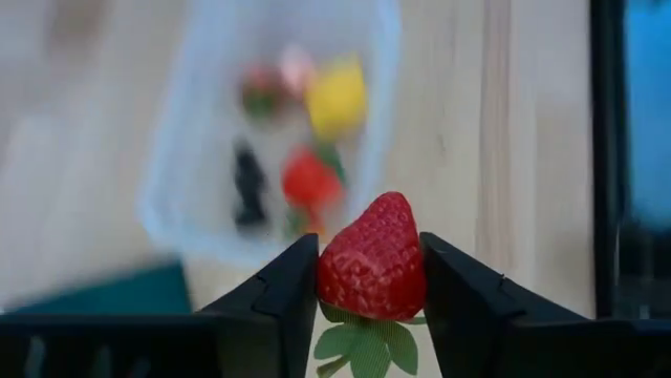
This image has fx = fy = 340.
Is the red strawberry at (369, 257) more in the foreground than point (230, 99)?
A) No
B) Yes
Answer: B
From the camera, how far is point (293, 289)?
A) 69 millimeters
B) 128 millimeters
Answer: A
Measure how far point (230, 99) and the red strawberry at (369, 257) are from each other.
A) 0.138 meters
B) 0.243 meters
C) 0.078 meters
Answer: B
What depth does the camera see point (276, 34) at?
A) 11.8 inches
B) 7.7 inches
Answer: A
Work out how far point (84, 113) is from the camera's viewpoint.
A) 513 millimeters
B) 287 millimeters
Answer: B
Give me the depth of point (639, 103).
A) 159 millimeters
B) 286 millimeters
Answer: B
